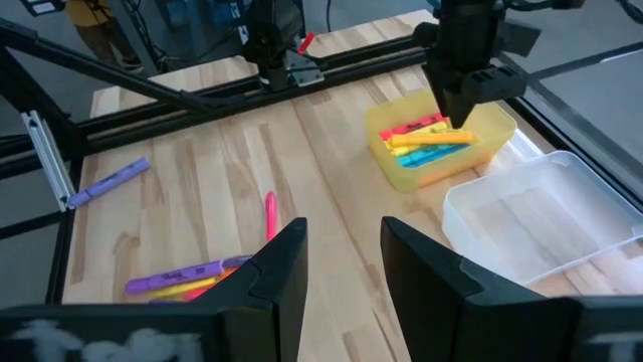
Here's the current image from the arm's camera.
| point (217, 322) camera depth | 36 millimeters |
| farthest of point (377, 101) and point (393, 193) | point (377, 101) |
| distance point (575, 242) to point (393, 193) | 231 millimeters |
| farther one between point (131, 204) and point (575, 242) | point (131, 204) |
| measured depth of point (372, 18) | 2430 millimeters |
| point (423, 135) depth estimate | 502 millimeters |
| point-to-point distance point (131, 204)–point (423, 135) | 455 millimeters |
